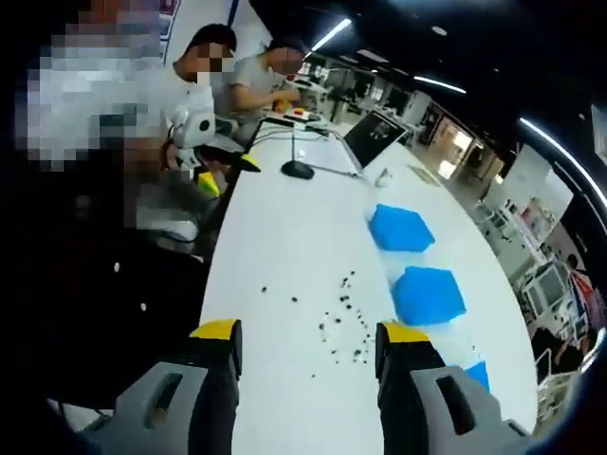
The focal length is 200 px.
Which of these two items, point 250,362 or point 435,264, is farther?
point 435,264

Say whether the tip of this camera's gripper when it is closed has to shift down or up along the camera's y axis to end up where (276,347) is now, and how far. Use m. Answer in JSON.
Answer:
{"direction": "down", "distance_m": 0.115}

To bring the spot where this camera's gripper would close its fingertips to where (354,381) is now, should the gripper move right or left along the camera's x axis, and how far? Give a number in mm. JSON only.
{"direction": "right", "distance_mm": 58}

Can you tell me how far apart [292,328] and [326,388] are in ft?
0.36

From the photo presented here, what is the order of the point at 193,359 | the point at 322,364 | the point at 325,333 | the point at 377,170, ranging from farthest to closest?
the point at 377,170 > the point at 325,333 > the point at 322,364 > the point at 193,359

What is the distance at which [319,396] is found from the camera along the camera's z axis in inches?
8.22

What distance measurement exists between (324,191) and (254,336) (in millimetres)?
430

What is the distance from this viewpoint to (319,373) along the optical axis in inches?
9.30

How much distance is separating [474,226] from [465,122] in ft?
15.32

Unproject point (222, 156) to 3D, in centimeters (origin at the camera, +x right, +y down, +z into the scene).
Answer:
(-17.1, -14.4, 35.4)

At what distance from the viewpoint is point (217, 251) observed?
0.33m

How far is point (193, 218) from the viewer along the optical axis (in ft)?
1.61

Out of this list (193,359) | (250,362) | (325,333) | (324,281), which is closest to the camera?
(193,359)

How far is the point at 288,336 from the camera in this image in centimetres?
26.7

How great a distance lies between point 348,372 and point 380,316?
0.13 meters

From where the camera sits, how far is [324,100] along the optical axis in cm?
429.1

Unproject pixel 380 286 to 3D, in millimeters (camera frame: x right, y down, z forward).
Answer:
(148, 118, 380)

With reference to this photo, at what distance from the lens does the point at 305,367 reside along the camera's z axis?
23.9 cm

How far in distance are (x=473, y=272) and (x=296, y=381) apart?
677 mm

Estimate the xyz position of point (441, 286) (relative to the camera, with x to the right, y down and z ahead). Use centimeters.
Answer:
(30.9, 13.4, 37.8)

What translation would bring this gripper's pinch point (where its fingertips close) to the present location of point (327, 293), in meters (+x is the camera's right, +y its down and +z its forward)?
(0.022, 0.058, 0.212)

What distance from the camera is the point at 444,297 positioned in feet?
1.17

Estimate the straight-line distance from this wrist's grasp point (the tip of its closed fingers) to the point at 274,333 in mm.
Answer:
181

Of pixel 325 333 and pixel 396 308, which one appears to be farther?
pixel 396 308

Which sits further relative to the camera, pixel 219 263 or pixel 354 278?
pixel 354 278

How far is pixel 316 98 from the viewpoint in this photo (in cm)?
430.3

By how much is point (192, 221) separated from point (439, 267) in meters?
0.70
